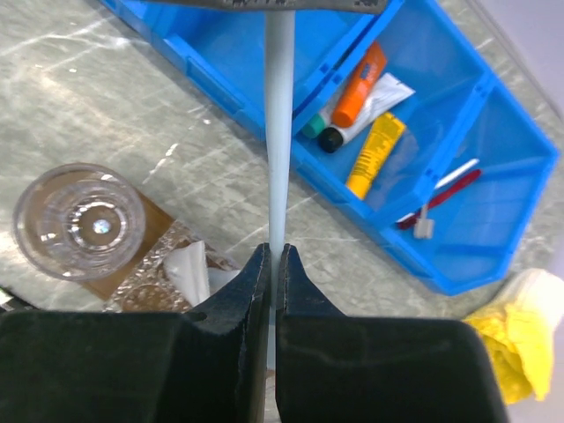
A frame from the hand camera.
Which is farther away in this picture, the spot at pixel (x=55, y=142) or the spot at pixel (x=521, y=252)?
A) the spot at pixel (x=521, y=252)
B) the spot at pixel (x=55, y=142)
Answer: A) the spot at pixel (x=521, y=252)
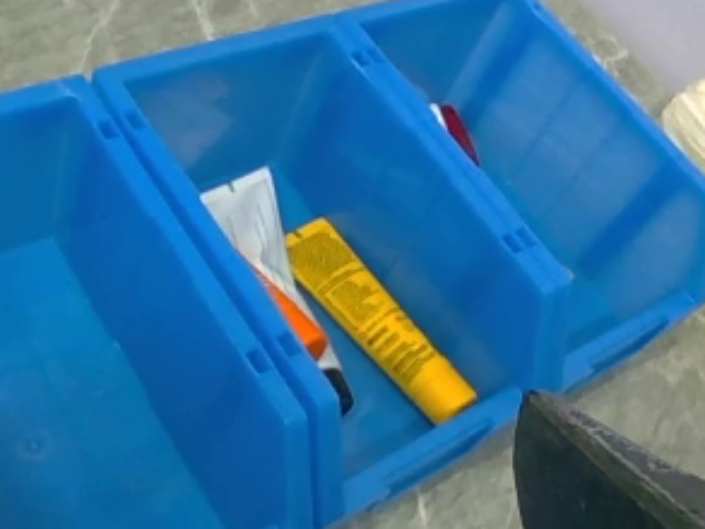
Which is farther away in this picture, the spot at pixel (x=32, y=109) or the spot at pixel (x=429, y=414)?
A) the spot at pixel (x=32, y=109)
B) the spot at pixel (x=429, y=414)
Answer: B) the spot at pixel (x=429, y=414)
